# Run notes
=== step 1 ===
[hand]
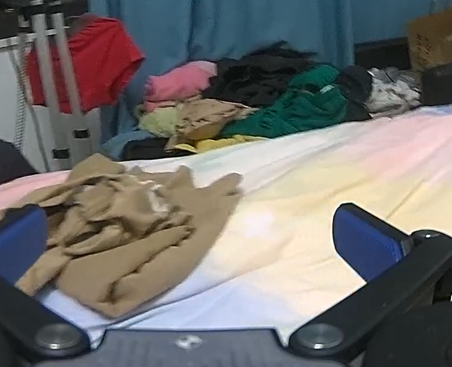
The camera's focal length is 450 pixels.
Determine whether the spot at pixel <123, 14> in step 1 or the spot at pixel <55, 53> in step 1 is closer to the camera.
spot at pixel <55, 53> in step 1
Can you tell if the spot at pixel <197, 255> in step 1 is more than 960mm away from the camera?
Nope.
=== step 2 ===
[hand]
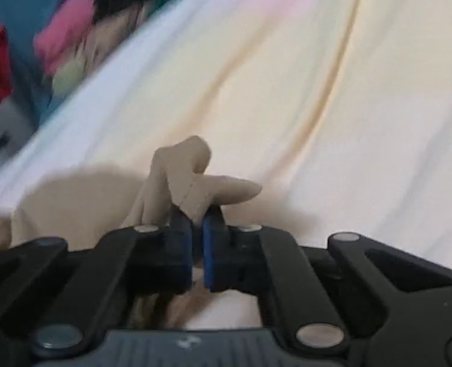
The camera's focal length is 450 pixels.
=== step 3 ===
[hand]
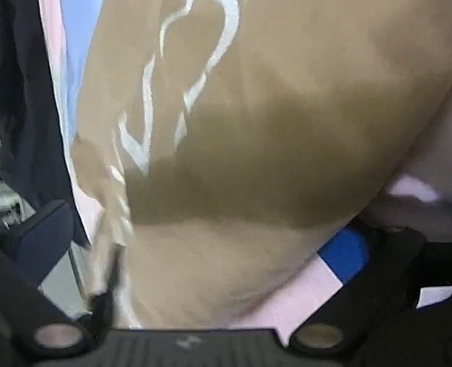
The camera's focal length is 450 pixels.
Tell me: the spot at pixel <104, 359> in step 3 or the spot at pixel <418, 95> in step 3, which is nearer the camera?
spot at pixel <104, 359> in step 3
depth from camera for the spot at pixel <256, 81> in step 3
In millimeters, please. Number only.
102
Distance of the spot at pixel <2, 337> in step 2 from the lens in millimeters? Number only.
56
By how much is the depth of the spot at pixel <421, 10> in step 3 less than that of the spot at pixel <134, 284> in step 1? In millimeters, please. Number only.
307
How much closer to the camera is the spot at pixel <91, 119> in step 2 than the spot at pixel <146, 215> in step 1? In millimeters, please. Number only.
93
